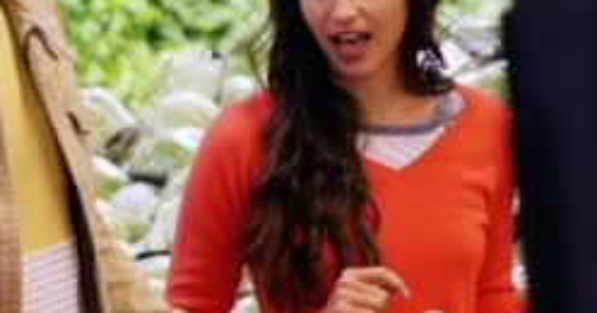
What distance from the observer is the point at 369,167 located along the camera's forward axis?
383 centimetres

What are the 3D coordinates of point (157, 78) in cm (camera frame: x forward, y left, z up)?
(719, 47, 26)

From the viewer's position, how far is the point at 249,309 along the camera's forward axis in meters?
5.15

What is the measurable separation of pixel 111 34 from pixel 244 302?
2.74 metres

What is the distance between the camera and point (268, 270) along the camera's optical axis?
12.4ft

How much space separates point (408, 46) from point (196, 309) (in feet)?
2.02

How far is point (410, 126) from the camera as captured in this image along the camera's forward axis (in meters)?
3.89

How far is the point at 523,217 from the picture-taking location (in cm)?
151

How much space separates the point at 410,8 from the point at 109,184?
2421 millimetres

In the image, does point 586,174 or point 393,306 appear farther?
point 393,306

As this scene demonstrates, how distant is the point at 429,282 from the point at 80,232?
704mm

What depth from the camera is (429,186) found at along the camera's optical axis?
3811 mm

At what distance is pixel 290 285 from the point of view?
3.79 metres

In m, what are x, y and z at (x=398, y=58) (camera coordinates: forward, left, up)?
(3.95, -0.18, 0.18)

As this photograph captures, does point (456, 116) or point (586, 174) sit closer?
point (586, 174)

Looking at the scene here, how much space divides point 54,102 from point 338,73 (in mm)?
713

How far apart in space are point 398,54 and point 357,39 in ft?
0.50

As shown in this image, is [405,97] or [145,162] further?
[145,162]

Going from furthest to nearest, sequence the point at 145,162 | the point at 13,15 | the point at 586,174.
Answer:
the point at 145,162 → the point at 13,15 → the point at 586,174

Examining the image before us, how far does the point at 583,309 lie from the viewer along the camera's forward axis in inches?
57.6

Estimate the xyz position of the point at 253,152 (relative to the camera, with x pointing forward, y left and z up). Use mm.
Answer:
(3864, 79, 6)

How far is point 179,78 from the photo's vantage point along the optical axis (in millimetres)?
6955

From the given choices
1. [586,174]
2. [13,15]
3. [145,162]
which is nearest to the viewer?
[586,174]
